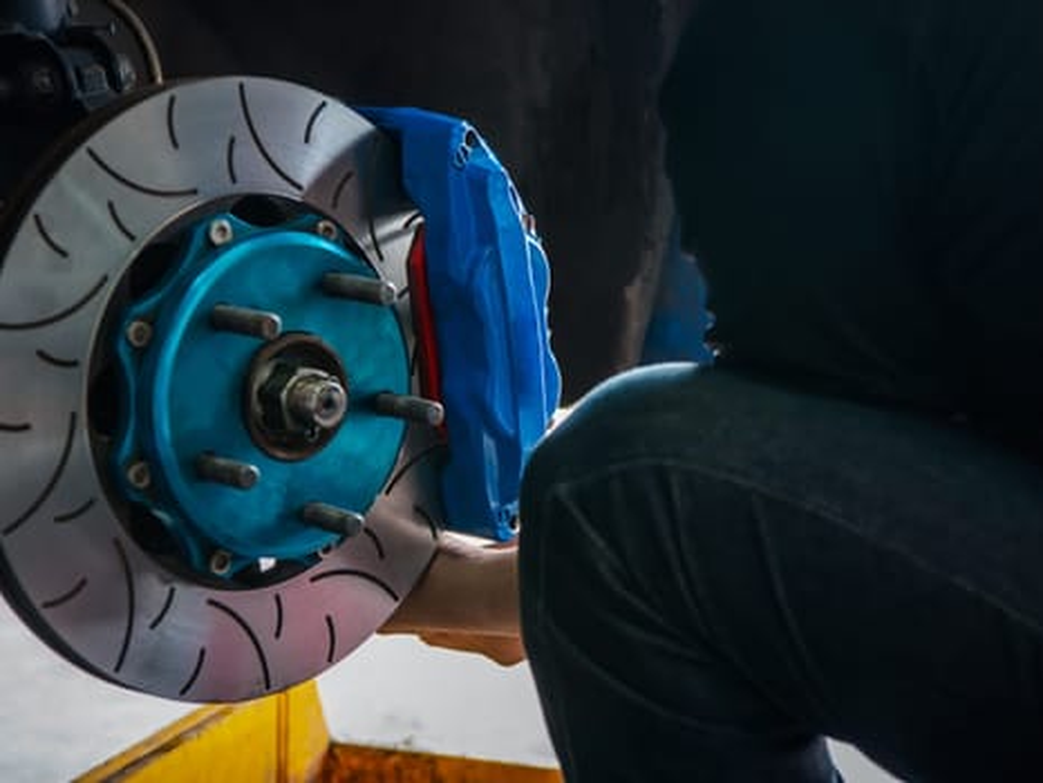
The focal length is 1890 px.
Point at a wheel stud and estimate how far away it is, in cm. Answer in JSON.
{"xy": [247, 321], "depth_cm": 97.9}
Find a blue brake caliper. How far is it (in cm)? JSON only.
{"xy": [480, 312], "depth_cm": 110.4}
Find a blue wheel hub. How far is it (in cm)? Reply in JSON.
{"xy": [258, 394], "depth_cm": 100.6}
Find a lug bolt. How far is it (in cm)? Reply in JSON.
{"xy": [359, 289], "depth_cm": 104.6}
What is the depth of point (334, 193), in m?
1.08
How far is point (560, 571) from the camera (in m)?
0.84
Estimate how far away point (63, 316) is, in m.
0.94
